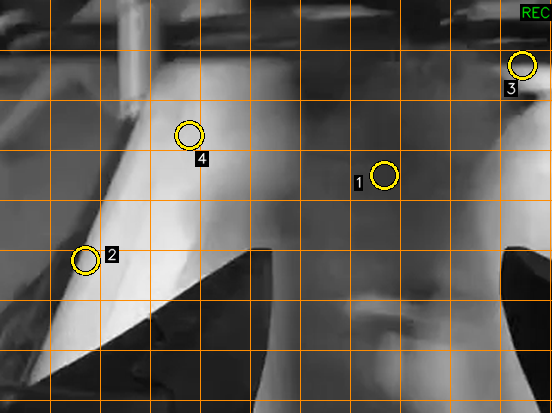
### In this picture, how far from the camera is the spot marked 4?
From the lens, the spot marked 4 is about 26.0 in away.

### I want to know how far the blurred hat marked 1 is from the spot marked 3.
The direct distance between the blurred hat marked 1 and the spot marked 3 works out to 10.8 in.

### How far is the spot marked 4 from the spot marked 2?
Taking depth into account, the spot marked 4 and the spot marked 2 are 7.4 in apart.

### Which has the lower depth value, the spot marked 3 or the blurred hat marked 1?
Between the spot marked 3 and the blurred hat marked 1, the lens is nearest to the blurred hat marked 1.

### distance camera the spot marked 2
The camera sees the spot marked 2 at a depth of 22.2 in.

